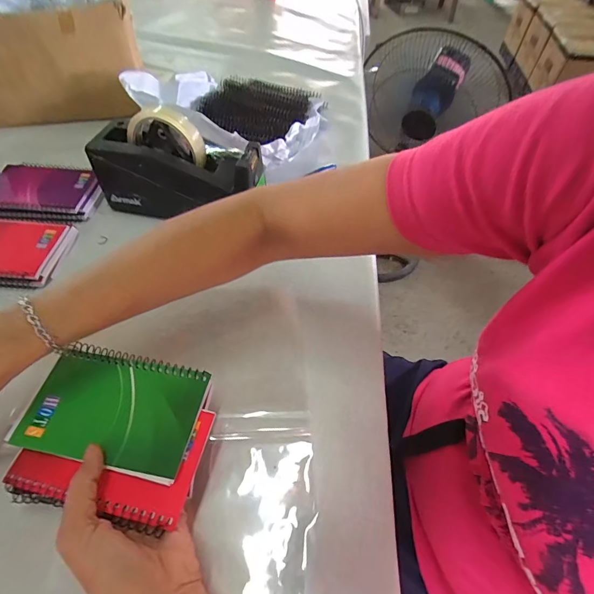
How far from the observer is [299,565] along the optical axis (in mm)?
266

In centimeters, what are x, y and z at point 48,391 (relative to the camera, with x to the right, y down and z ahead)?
(-19.8, 7.5, 29.5)

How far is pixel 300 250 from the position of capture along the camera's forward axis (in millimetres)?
311

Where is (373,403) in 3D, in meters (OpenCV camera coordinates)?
(0.071, 0.099, 0.343)

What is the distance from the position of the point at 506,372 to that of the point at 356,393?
5.16 inches

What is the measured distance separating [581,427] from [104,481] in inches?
12.01

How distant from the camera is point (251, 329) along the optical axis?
15.44 inches

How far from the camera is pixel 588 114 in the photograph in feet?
0.564

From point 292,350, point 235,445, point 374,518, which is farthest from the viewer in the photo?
point 292,350

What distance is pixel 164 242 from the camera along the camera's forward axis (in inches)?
10.93

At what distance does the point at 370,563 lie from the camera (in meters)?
0.272

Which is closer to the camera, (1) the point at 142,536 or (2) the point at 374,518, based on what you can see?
(1) the point at 142,536

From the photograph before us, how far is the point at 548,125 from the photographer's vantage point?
0.598 feet

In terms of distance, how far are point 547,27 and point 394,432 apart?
1.974 metres

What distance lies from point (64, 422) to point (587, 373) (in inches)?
13.83

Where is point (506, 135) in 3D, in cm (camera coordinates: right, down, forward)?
(11.1, -8.5, 19.5)

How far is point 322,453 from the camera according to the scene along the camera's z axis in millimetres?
317

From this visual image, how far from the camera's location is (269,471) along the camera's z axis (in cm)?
30.6

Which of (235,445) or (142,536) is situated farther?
(235,445)

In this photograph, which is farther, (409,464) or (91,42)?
(91,42)

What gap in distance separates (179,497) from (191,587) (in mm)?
54

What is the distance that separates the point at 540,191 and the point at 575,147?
23mm

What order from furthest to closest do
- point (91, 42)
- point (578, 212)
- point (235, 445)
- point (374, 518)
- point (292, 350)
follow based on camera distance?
point (91, 42)
point (292, 350)
point (235, 445)
point (374, 518)
point (578, 212)
